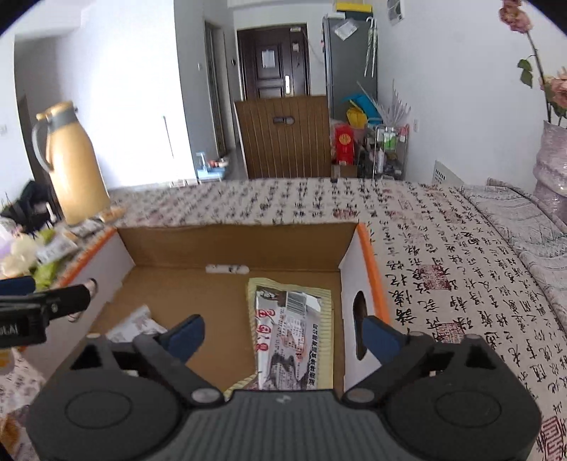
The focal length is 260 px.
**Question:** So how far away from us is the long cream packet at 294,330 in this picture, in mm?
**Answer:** 235mm

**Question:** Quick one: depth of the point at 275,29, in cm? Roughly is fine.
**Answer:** 318cm

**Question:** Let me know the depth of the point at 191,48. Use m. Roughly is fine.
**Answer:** 2.09m

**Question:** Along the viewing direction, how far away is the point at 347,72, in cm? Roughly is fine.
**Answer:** 225cm

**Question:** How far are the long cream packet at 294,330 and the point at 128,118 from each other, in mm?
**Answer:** 3074mm

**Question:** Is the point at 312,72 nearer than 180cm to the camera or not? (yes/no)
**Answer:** no

